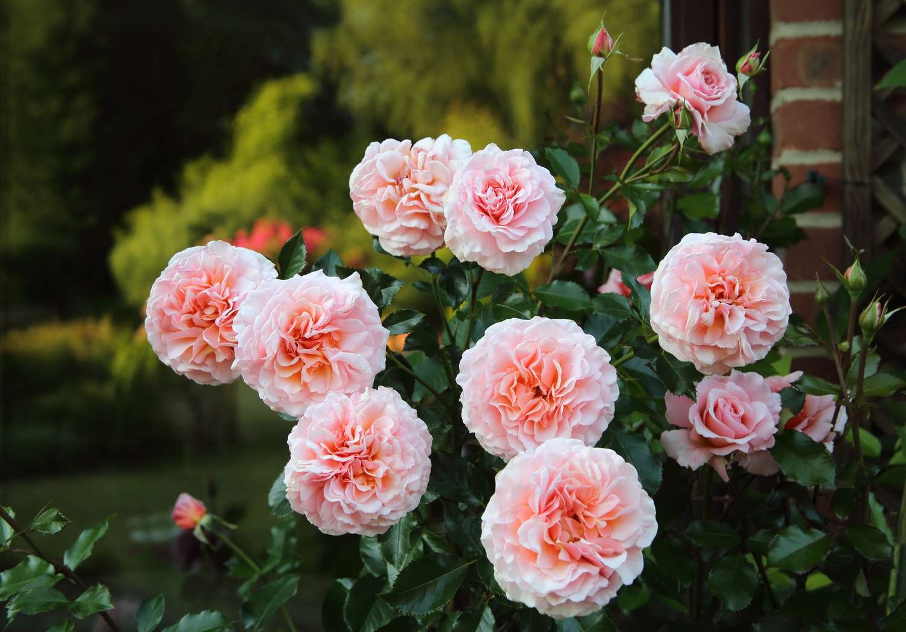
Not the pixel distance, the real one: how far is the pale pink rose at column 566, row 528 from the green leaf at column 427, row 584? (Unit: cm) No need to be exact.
approximately 12 cm
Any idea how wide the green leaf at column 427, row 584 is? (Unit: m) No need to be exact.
approximately 0.03 m
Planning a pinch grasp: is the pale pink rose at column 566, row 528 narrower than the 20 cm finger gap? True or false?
true
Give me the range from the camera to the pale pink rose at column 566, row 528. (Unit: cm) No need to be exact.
approximately 61 cm
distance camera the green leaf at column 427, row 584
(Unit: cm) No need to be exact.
approximately 69 cm
